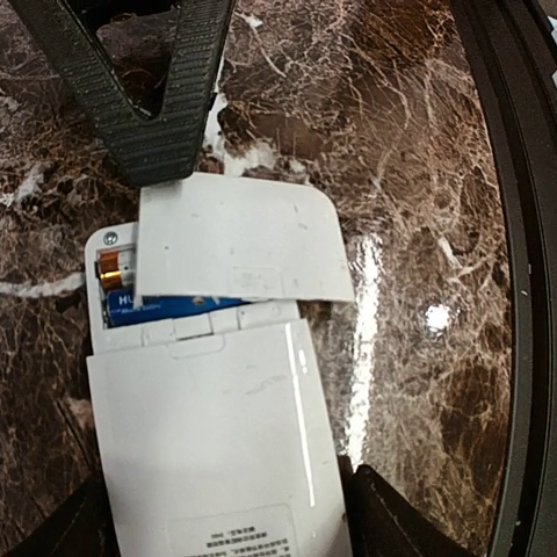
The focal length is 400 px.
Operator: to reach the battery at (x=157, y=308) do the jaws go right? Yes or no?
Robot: No.
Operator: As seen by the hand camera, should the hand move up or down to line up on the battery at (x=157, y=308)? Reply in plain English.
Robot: As shown by the wrist cam, the gripper reaches the battery at (x=157, y=308) in aim by moving up.
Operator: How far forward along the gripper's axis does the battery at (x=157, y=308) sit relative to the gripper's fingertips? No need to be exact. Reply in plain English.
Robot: Along the gripper's pointing direction, the battery at (x=157, y=308) lies ahead of the fingertips by 0.02m.
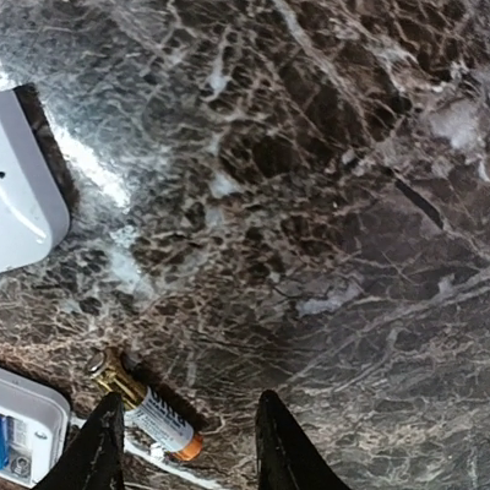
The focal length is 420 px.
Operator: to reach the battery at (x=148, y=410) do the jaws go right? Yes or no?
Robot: No.
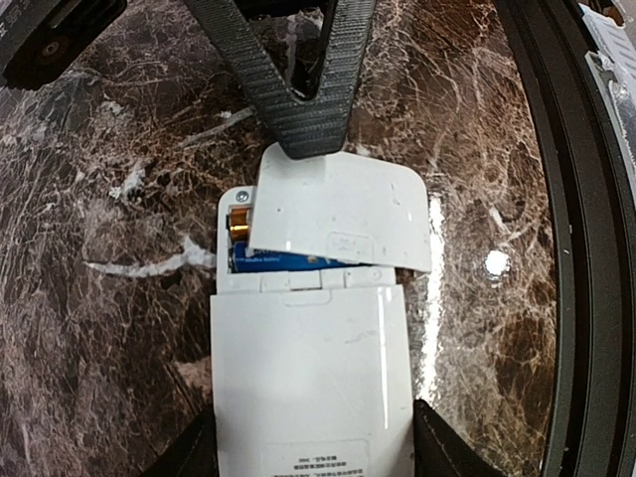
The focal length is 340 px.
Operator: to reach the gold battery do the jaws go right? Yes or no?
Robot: No.
